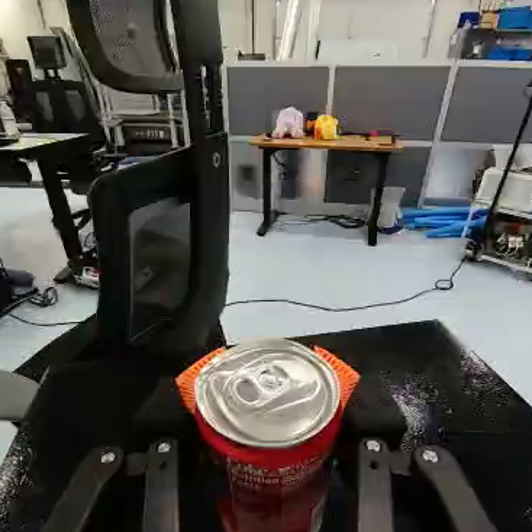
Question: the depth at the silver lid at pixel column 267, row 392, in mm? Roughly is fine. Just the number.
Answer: 131

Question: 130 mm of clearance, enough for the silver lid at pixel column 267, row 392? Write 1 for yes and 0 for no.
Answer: 1

